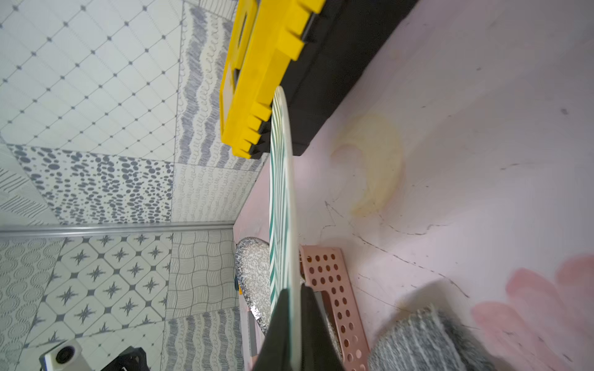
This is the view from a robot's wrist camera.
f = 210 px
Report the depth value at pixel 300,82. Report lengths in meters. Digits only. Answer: 0.305
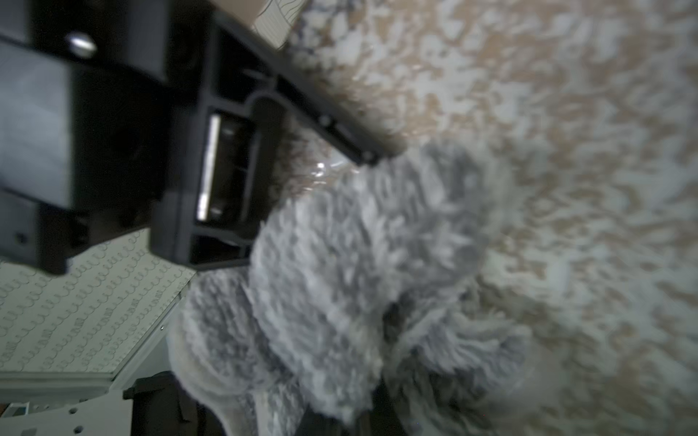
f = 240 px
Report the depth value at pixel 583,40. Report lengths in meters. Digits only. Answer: 0.058
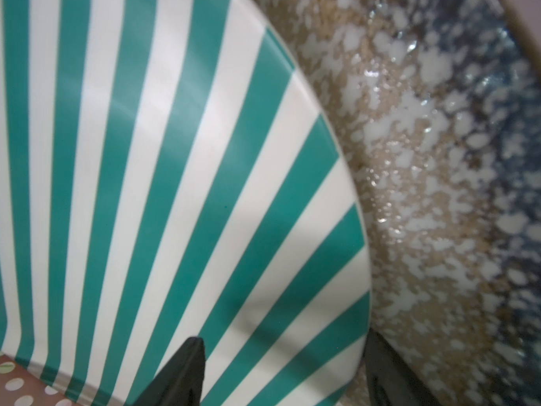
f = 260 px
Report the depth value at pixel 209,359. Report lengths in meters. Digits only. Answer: 0.148
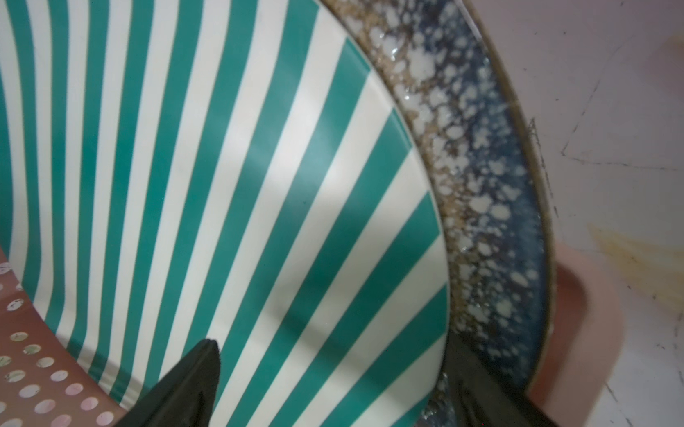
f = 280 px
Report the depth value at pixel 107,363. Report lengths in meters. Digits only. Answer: 0.163
